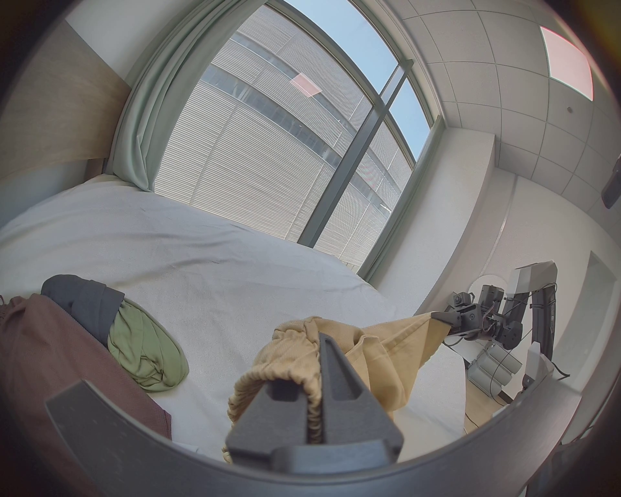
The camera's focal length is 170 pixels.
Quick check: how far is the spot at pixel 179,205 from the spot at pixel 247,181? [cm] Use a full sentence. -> From the spot at pixel 179,205 to the spot at pixel 247,181 it is 49.4 centimeters.
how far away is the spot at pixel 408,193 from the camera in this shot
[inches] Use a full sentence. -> Looking through the camera, the spot at pixel 408,193 is about 74.3 inches away.
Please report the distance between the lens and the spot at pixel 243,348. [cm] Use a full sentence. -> From the viewpoint of this photo, the spot at pixel 243,348 is 28.4 centimeters away.
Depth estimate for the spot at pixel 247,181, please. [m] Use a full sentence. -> The spot at pixel 247,181 has a depth from the camera of 1.107 meters.
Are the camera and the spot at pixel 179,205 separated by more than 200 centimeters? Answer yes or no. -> no
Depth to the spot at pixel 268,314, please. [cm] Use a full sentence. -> From where the picture was taken, the spot at pixel 268,314 is about 41.8 centimeters away.
